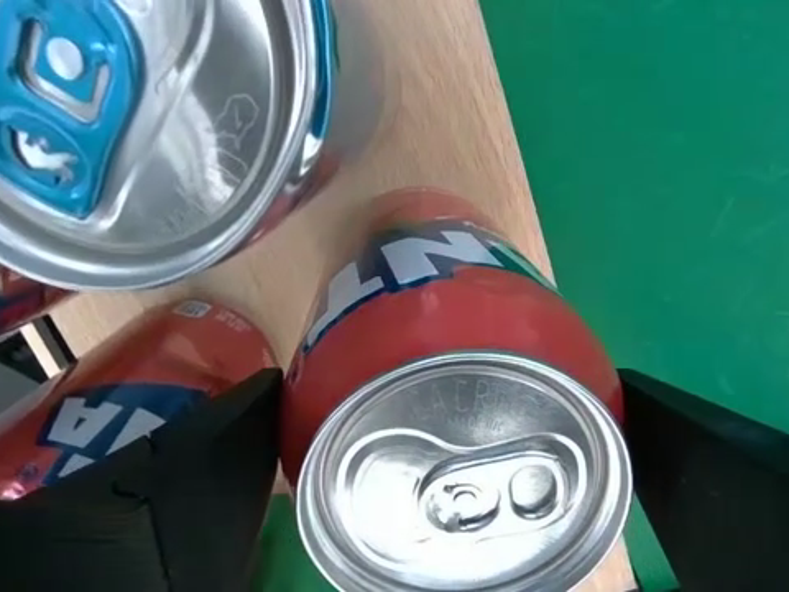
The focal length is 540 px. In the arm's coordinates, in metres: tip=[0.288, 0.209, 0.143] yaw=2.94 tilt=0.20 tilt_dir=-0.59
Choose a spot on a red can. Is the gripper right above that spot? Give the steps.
Red can: at (462, 469)
Going straight down, the gripper lands at: (448, 394)
Offset right in the picture ≈ 0.004 m
Offset up in the picture ≈ -0.001 m
Picture right, in the arm's axes = (cos(yaw), sin(yaw)) = (cos(2.94), sin(2.94)) = (-0.980, 0.200)
Picture up, in the arm's axes = (-sin(yaw), cos(yaw)) = (-0.200, -0.980)
Move = offset right × picture right + offset up × picture up = 0.004 × (-0.980, 0.200) + (-0.001) × (-0.200, -0.980) = (-0.004, 0.002) m
Target = tip + move = (0.288, 0.209) + (-0.004, 0.002) = (0.284, 0.211) m
Length of the move = √((-0.004)² + 0.002²) = 0.004 m
Lined up (within 0.02 m)? 0.004 < 0.02, so yes
